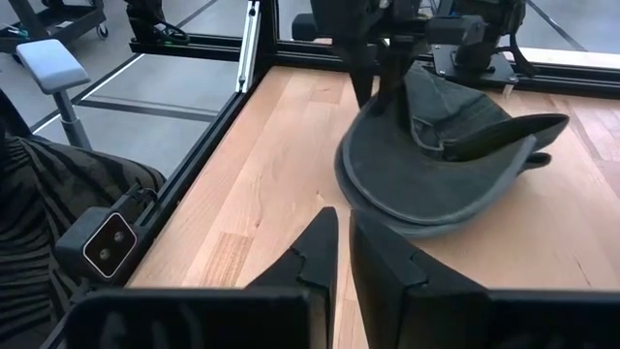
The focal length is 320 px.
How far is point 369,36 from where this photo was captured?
0.300 metres

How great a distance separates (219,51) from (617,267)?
2.149 ft

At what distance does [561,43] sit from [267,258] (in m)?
3.730

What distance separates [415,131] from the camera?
13.98 inches

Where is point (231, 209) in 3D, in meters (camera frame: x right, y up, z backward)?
(-0.086, -0.039, -0.343)

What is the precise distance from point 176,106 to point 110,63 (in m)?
1.083

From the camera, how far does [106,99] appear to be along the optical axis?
2.247m

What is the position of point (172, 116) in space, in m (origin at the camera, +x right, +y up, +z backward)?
(-0.909, 0.382, -2.076)

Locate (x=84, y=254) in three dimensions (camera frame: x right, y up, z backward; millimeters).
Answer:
(-174, -62, -240)

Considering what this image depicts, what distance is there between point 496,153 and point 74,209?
59.9cm

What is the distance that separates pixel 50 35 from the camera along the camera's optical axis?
104.17 inches

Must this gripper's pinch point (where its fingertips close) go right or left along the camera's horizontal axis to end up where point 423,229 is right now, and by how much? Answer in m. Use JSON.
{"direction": "right", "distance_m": 0.098}

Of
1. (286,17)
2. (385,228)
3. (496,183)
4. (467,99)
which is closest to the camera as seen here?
(385,228)

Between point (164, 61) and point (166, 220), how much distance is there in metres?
2.782

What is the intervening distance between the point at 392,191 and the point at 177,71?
104.15 inches

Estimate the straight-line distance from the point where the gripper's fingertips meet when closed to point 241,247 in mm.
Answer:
220

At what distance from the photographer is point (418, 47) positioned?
0.290 m

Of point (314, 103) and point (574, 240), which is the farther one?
point (314, 103)

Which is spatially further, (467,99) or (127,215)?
(467,99)

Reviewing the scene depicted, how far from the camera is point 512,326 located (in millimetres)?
34

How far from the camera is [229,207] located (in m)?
0.344

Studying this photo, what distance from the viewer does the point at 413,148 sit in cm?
35.7

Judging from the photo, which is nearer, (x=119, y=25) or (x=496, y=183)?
(x=496, y=183)

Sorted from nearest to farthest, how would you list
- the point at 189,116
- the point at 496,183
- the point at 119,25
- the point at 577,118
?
the point at 496,183 < the point at 577,118 < the point at 189,116 < the point at 119,25

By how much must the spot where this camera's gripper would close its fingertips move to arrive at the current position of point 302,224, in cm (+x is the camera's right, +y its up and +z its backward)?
(-1.8, -3.4, -21.9)

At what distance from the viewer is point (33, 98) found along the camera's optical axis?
2230mm

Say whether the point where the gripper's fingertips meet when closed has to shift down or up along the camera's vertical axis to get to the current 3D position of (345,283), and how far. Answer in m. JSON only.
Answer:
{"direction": "down", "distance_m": 0.080}
